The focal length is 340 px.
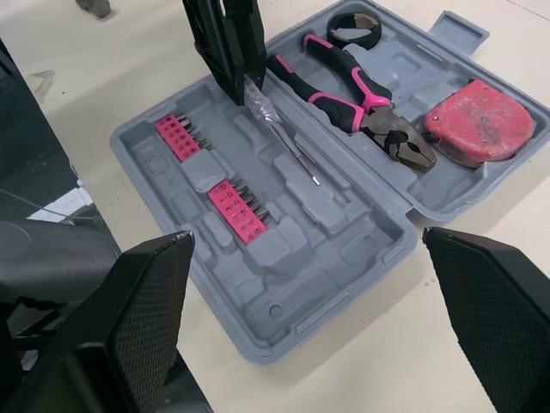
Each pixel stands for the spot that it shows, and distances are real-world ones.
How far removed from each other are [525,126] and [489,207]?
0.187 ft

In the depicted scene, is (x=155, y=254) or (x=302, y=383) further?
(x=302, y=383)

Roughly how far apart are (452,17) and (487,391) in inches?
10.60

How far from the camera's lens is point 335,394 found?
175 mm

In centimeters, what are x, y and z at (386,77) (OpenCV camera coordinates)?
(8.3, -10.0, 25.8)

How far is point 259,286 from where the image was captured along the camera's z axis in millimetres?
199

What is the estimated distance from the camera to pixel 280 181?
0.230 metres

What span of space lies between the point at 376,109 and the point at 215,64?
11.6cm

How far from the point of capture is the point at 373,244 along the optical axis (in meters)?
0.202

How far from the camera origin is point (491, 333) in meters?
0.070

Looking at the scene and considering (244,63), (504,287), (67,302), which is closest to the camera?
(504,287)

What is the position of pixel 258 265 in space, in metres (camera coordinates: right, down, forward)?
(-0.011, 0.034, 0.200)

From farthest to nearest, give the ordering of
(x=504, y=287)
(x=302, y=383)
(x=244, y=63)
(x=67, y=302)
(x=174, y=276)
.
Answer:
1. (x=67, y=302)
2. (x=244, y=63)
3. (x=302, y=383)
4. (x=174, y=276)
5. (x=504, y=287)

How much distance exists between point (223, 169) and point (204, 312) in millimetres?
94

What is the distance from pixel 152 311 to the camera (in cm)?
7.1

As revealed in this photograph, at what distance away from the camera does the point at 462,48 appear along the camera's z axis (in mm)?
255

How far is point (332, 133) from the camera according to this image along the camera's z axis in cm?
23.7

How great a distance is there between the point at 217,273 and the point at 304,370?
0.073m

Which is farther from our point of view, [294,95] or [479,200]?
[294,95]

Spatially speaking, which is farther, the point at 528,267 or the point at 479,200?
the point at 479,200

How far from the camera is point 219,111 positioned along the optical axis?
0.266m

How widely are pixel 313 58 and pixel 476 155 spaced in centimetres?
14.9

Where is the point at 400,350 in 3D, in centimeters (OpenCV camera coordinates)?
(6.6, 7.6, 18.1)
